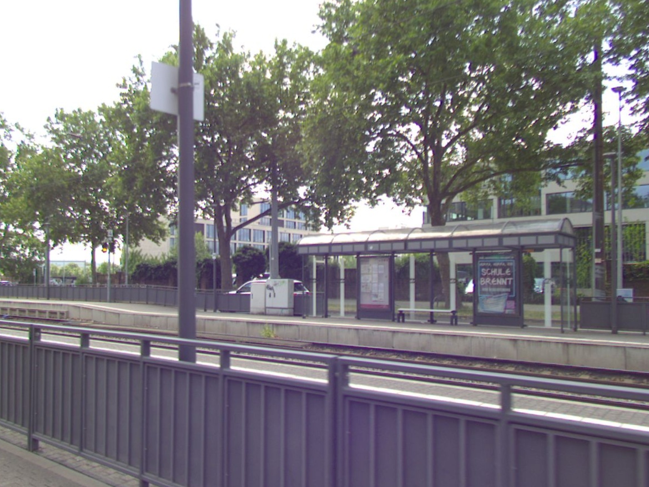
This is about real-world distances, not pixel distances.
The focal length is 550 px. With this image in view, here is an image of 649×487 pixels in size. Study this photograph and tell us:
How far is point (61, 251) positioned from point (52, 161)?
1109 cm

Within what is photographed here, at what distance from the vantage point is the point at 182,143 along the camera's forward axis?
3335 millimetres

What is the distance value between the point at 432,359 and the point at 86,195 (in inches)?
1511

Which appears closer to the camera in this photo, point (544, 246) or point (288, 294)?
point (544, 246)

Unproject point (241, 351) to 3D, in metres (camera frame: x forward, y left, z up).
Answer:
(13.97, 2.15, -2.71)

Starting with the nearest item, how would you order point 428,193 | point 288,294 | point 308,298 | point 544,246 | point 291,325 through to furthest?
1. point 544,246
2. point 291,325
3. point 288,294
4. point 308,298
5. point 428,193

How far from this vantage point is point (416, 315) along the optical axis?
59.1 ft

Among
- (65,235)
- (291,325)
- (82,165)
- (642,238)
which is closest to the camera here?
(291,325)

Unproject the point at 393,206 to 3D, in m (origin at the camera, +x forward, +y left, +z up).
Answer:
(35.58, -4.20, 2.24)

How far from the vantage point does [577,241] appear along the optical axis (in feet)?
52.1

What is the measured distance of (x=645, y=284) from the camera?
1232 inches

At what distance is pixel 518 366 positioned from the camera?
1226cm

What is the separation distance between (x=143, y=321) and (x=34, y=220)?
88.2ft

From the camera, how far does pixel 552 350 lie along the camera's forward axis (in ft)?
39.7

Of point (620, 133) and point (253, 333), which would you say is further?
point (620, 133)

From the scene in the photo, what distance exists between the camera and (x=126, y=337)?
16827 mm

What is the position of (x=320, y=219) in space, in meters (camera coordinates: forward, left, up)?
(41.93, 0.43, 1.78)

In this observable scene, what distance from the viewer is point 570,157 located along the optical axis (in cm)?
2620

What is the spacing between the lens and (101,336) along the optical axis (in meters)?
17.6

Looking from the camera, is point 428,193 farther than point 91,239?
No

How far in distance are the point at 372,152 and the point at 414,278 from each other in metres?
6.91

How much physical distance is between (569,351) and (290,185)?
87.3ft

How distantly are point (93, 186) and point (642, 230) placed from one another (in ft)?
180
